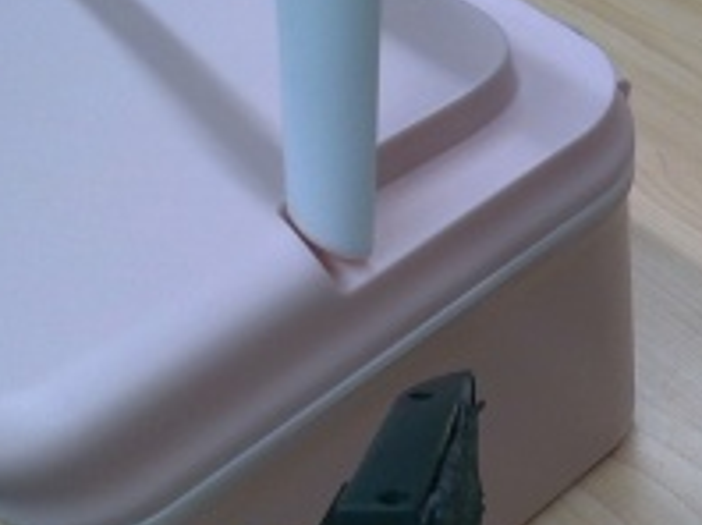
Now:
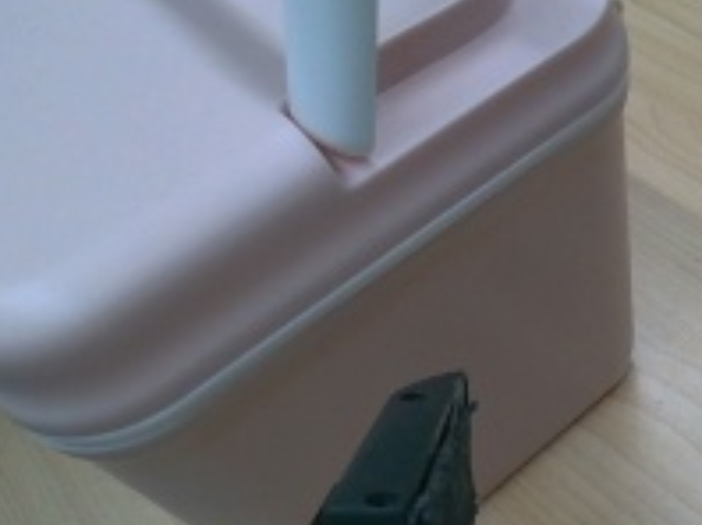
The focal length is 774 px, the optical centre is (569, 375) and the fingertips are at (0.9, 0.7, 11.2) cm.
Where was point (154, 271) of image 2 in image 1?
[148, 381]
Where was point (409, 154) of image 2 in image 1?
[408, 256]
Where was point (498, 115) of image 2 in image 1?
[499, 213]
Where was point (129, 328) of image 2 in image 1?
[124, 436]
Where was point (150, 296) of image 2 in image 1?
[145, 405]
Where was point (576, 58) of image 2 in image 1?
[580, 154]
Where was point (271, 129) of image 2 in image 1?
[267, 233]
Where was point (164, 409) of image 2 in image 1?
[162, 509]
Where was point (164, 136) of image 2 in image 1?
[160, 236]
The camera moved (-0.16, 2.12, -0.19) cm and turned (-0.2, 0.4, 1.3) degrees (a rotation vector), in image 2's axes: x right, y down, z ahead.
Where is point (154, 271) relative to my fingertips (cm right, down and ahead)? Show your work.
Match in image 1: (148, 381)
Lens distortion: small
Without the rotation = (148, 381) rotated by (0.2, -0.4, -1.3) degrees = (141, 388)
Disparity in y = 388 − 271 = 117 px
Pixels from centre = 388 − 375 = 13 px
Depth = (focal length × move down − pixels from centre × move ahead) / disparity = (774 × 2.12 − 13 × (-0.19)) / 117 = (1640.88 − (-2.47)) / 117 = 1643.35 / 117 = 14.0 cm
Right of the camera = (x − centre x) × depth / focal length = (154 − 569) × 14.0 / 774 = -7.5 cm
Down from the camera = (y − centre y) × depth / focal length = (271 − 375) × 14.0 / 774 = -1.9 cm
Offset = (right, down, depth) − fingertips = (-7.5, -1.9, 14.0) − (0.9, 0.7, 11.2) = (-8.4, -2.6, 2.8) cm
Between the fingers? no
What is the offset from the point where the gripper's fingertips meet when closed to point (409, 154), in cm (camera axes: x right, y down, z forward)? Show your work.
Match in image 1: (408, 256)
Lens distortion: small
Without the rotation = (408, 256) rotated by (0.2, -0.4, -1.3) degrees = (400, 257)
Disparity in y = 257 − 154 = 103 px
Pixels from centre = 257 − 375 = -118 px
Depth = (focal length × move down − pixels from centre × move ahead) / disparity = (774 × 2.12 − (-118) × (-0.19)) / 103 = (1640.88 − 22.42) / 103 = 1618.46 / 103 = 15.7 cm
Right of the camera = (x − centre x) × depth / focal length = (409 − 569) × 15.7 / 774 = -3.2 cm
Down from the camera = (y − centre y) × depth / focal length = (154 − 375) × 15.7 / 774 = -4.5 cm
Offset = (right, down, depth) − fingertips = (-3.2, -4.5, 15.7) − (0.9, 0.7, 11.2) = (-4.1, -5.2, 4.5) cm
Between the fingers? no
